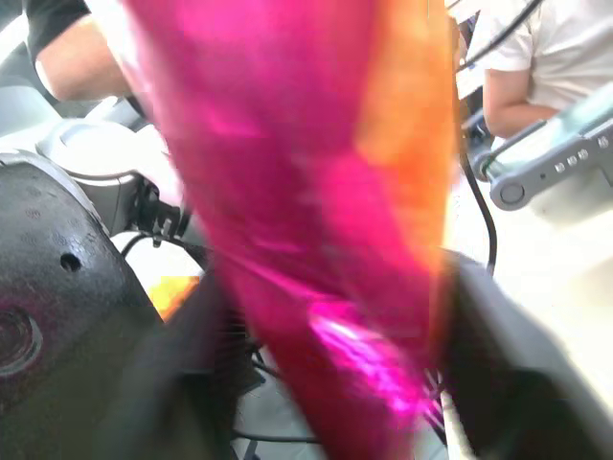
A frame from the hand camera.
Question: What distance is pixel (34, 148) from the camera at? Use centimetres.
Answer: Approx. 23.7 cm.

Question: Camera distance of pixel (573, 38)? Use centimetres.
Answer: Approx. 77.0 cm.

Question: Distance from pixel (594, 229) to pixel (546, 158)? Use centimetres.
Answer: Approx. 7.6 cm.

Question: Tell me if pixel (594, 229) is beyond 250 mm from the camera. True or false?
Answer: True.

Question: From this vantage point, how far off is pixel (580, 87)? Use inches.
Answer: Approx. 32.0 in.

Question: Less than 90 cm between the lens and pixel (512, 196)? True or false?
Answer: True.

